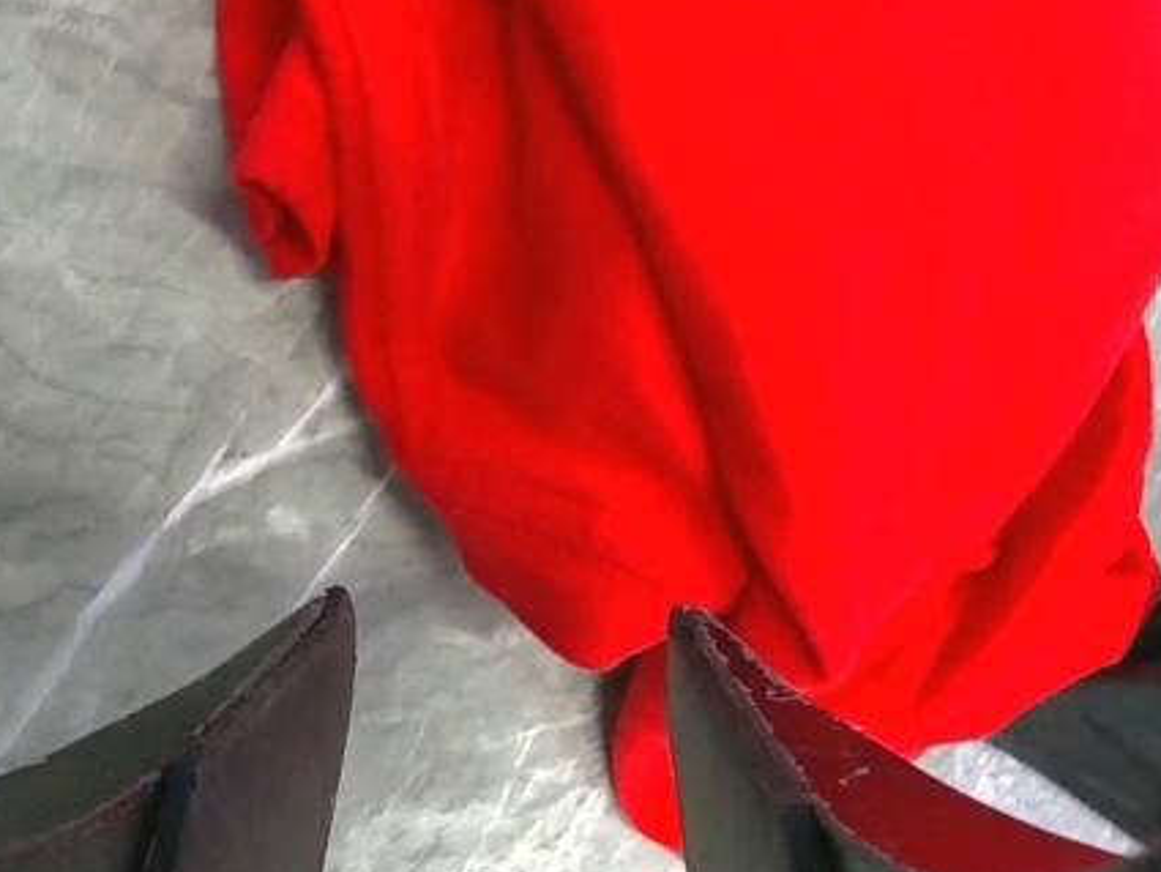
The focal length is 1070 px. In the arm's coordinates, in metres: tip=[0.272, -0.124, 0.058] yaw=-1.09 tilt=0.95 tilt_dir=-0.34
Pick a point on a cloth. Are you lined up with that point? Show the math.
Cloth: pixel (747, 184)
Going straight down, the gripper lands at: (315, 542)
Gap right in the image ~ 0.025 m
Gap up in the image ~ 0.059 m
Image right, in the arm's axes = (cos(yaw), sin(yaw)) = (cos(-1.09), sin(-1.09)) = (0.462, -0.887)
Image up, in the arm's axes = (-sin(yaw), cos(yaw)) = (0.887, 0.462)
Move = gap right * image right + gap up * image up = 0.025 * (0.462, -0.887) + 0.059 * (0.887, 0.462) = (0.064, 0.005) m
Target = tip + move = (0.272, -0.124) + (0.064, 0.005) = (0.336, -0.119) m
Length of the move = sqrt(0.064**2 + 0.005**2) = 0.064 m
Lined up (within 0.02 m)? 0.064 >= 0.02, so no
